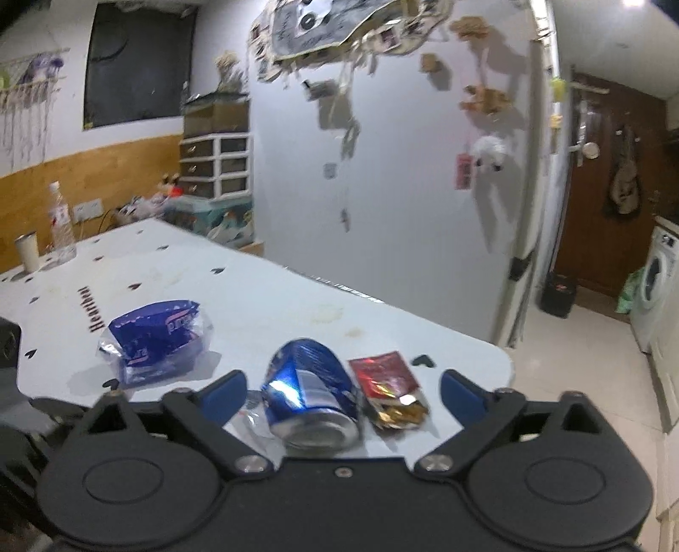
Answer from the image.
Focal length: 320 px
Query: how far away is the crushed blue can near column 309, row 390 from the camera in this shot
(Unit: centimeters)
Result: It's roughly 22.0 centimeters from the lens.
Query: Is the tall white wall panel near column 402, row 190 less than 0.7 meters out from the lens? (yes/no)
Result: No
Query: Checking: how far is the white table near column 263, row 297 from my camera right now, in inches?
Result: 18.9 inches, roughly.
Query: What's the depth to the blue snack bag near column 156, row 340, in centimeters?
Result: Somewhere near 30.8 centimeters.
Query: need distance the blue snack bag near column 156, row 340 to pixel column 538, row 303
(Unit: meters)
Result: approx 2.401 meters
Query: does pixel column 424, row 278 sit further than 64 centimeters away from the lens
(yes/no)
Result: Yes
